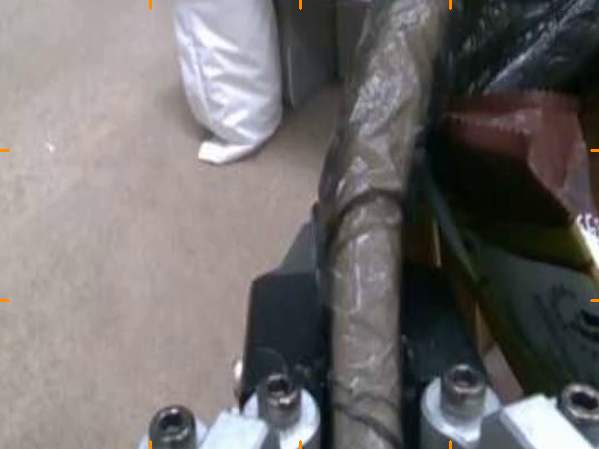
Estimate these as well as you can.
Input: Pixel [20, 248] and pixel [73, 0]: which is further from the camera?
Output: pixel [73, 0]
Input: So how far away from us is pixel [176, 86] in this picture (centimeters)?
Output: 100.0
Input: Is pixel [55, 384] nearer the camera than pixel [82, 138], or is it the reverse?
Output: pixel [55, 384]
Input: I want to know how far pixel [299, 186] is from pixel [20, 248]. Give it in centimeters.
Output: 39.9
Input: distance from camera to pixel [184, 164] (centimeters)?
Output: 86.9
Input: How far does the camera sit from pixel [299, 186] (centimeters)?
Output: 83.3
